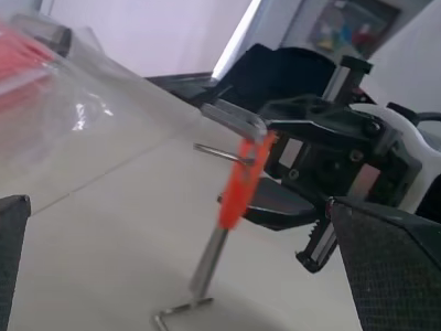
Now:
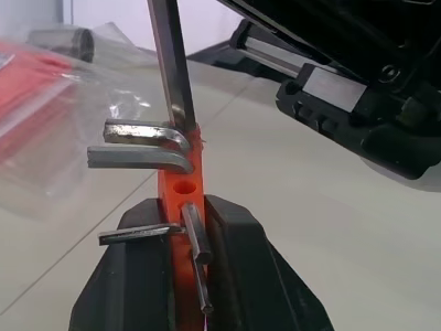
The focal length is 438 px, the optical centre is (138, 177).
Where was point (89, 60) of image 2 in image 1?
[65, 57]
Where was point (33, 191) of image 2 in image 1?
out of view
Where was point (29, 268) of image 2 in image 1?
out of view
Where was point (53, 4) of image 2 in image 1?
out of view
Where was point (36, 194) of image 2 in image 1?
out of view
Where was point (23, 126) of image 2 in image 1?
out of view
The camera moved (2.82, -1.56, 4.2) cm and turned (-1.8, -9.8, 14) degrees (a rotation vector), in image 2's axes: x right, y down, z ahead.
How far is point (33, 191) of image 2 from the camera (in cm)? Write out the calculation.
Same point in image 1: out of view, so can't triangulate
Depth by eye ≈ 39.8 cm
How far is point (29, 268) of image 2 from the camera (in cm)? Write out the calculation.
Same point in image 1: out of view, so can't triangulate
Depth by eye ≈ 32.0 cm
